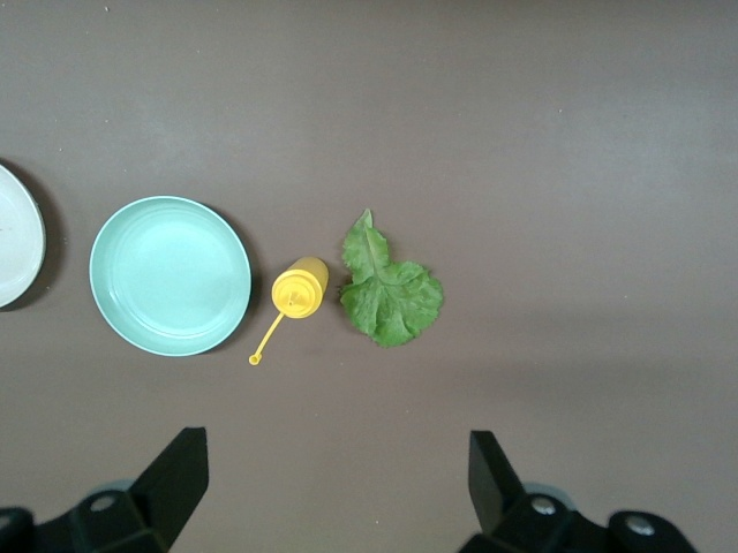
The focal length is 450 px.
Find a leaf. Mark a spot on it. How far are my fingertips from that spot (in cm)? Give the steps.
Where the fingertips would meet: pixel (342, 440), depth: about 16.4 cm
Leaf: pixel (390, 300), depth: about 55.4 cm
Ahead = object depth - fingertip depth = 55.4 - 16.4 = 39.0 cm
Right of the fingertips: about 3.4 cm
Down from the fingertips: about -3.3 cm
Total distance = sqrt(ahead^2 + right^2 + down^2) = sqrt(39.0^2 + 3.4^2 + (-3.3)^2) = 39.3 cm
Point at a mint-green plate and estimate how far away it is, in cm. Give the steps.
Location: (170, 271)
Edges: (90, 275), (250, 275)
Size in pixels = 250 - 90 = 160 px
Physical size: about 19.8 cm
Distance from the camera = focal length * physical size / size in pixels = 450 * 19.8 / 160 = 55.7 cm
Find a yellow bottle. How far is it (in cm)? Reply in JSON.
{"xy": [298, 288], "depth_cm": 41.0}
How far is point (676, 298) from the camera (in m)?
0.556
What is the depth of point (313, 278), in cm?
42.3
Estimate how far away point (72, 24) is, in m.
0.520
